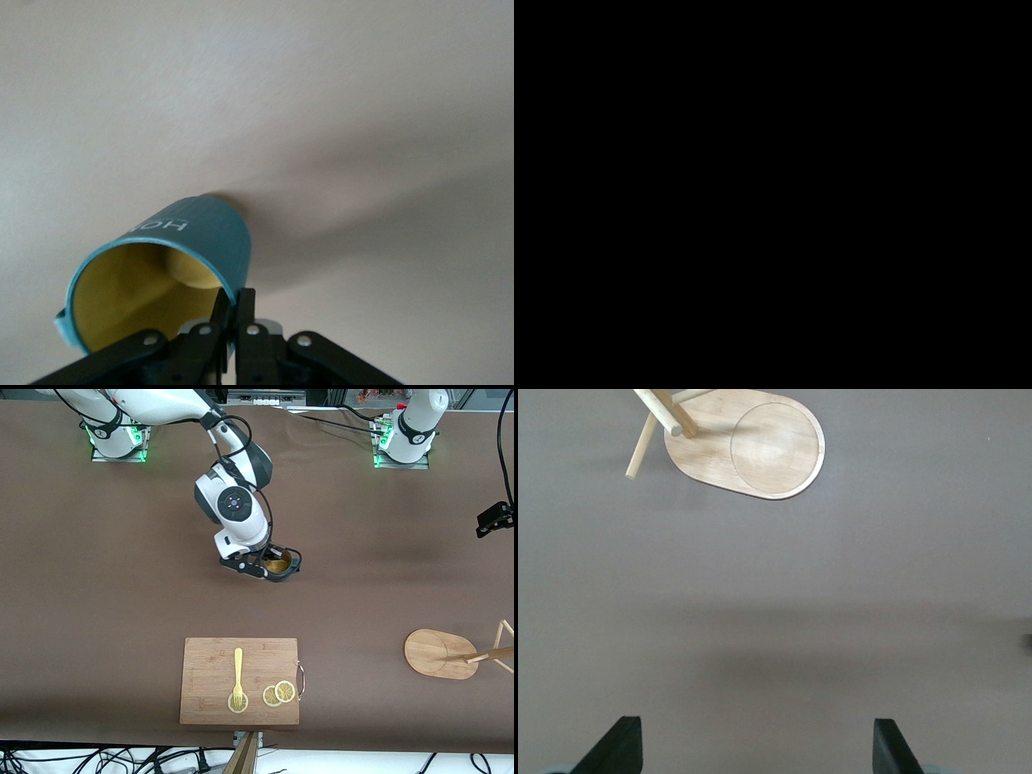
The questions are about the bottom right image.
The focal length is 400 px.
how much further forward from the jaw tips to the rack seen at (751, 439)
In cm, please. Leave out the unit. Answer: 38.5
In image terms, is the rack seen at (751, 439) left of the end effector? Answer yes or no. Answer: Yes
